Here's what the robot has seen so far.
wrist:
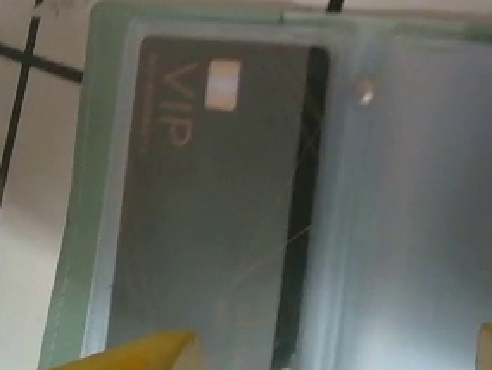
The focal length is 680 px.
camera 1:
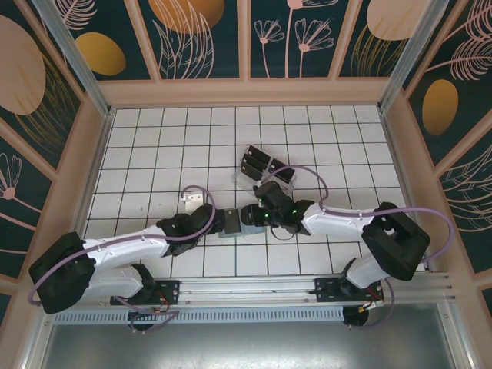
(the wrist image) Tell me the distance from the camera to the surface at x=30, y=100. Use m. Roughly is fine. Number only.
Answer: 0.21
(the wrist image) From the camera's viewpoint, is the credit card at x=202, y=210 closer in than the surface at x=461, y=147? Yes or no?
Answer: No.
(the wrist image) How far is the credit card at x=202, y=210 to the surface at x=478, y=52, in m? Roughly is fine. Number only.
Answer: 0.07
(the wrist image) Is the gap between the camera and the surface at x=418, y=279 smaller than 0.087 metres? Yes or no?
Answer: No.
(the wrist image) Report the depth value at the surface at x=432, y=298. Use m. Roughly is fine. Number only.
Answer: 0.14
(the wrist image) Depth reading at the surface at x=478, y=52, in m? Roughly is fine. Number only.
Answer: 0.13
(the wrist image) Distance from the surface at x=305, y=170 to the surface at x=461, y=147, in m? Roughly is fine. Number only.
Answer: 0.03
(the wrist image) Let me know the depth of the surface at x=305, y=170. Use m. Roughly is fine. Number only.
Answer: 0.15
